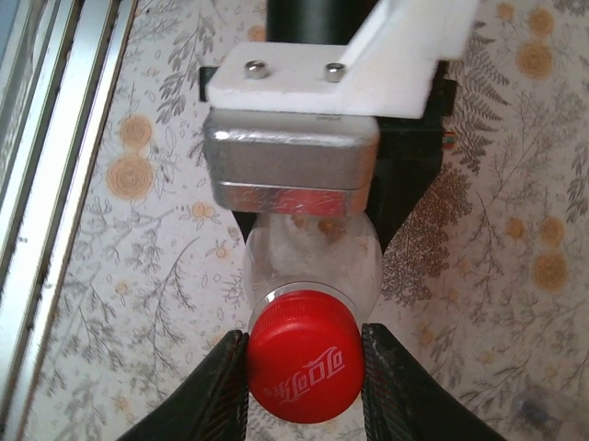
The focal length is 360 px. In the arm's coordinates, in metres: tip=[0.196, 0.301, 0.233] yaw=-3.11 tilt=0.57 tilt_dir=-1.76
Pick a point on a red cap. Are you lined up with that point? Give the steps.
Red cap: at (303, 368)
Spot straight below the gripper: (303, 343)
Offset right in the image ~ -0.002 m
Offset up in the image ~ -0.004 m
Image right, in the arm's axes = (cos(yaw), sin(yaw)) = (cos(-3.11), sin(-3.11)) = (-1.000, -0.032)
Image up, in the arm's axes = (-sin(yaw), cos(yaw)) = (0.032, -1.000)
Move = offset right * image right + offset up * image up = -0.002 * (-1.000, -0.032) + (-0.004) * (0.032, -1.000) = (0.002, 0.004) m
Goal = tip + move = (0.196, 0.301) + (0.002, 0.004) = (0.198, 0.305) m
Distance to move = sqrt(0.002**2 + 0.004**2) = 0.004 m
Lined up (within 0.02 m)? 0.004 < 0.02, so yes
